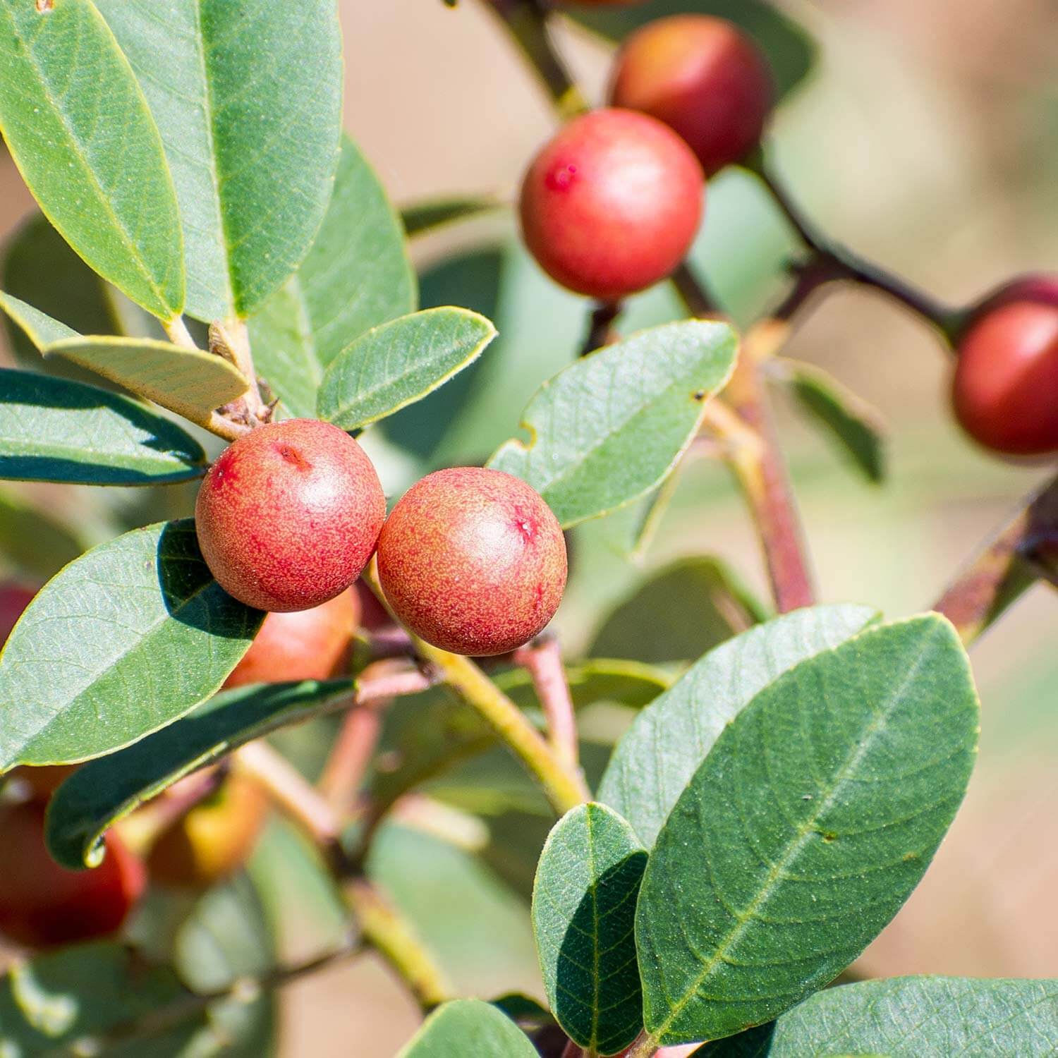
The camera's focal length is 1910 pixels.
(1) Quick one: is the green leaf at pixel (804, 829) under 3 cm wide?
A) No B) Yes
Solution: B) Yes
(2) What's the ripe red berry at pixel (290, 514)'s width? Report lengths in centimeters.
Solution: 1.1 cm
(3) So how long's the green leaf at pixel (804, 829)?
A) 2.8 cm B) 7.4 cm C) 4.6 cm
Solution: A) 2.8 cm
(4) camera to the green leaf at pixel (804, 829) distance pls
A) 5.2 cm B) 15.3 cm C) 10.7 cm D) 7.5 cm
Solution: C) 10.7 cm
